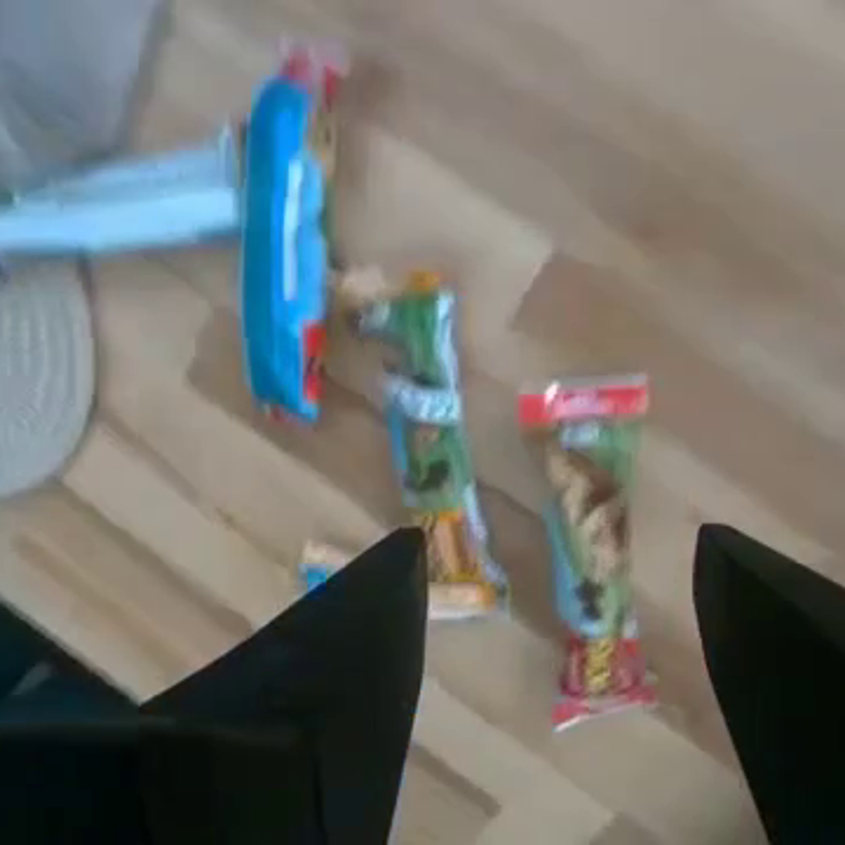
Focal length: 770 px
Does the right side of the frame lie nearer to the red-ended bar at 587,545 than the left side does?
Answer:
yes
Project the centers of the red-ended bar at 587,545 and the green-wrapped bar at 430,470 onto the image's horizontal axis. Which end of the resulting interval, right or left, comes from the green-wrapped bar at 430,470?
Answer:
left
